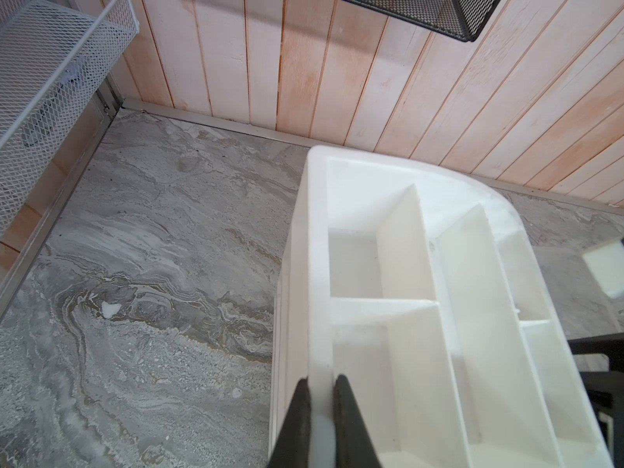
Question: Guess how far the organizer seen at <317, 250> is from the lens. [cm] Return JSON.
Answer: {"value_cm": 11.1}

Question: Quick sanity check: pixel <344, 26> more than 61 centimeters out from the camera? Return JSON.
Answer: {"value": false}

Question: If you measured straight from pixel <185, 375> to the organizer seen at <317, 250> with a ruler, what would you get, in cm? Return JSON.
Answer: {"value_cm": 28.3}

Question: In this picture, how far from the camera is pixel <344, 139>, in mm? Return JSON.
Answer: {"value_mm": 514}

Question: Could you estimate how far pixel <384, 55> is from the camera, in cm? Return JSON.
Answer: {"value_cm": 38.9}

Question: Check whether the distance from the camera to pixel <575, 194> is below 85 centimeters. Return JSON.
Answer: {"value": true}

